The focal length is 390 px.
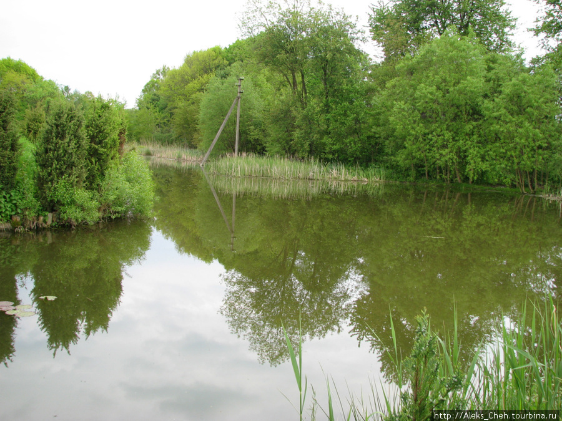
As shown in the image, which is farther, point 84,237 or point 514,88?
point 514,88

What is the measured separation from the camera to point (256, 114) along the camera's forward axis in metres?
29.8

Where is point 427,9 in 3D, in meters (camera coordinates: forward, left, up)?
(24.52, -9.29, 12.76)

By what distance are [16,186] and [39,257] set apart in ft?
6.72

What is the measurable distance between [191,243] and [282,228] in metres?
2.18

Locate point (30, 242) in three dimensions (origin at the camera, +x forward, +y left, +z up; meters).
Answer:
(6.18, 4.01, -0.52)

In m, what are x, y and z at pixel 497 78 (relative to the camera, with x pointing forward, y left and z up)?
(19.38, -10.88, 6.61)

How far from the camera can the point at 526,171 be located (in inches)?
771

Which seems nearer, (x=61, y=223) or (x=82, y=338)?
(x=82, y=338)

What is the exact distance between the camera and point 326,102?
79.2 feet

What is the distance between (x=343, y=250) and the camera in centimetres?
681

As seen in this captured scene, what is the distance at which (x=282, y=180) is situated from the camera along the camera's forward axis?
21.2m

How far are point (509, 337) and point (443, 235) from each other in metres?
5.93

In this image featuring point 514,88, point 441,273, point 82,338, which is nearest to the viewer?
point 82,338

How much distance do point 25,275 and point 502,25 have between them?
2782 cm

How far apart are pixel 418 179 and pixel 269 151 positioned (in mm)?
10335

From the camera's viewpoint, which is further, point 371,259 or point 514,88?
point 514,88

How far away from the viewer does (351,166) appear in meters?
25.6

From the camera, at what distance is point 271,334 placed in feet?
11.9

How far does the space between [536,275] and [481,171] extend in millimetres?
15726

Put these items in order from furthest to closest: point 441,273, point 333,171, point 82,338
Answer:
point 333,171 → point 441,273 → point 82,338

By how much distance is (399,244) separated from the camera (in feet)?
24.1

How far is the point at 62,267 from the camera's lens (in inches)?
199
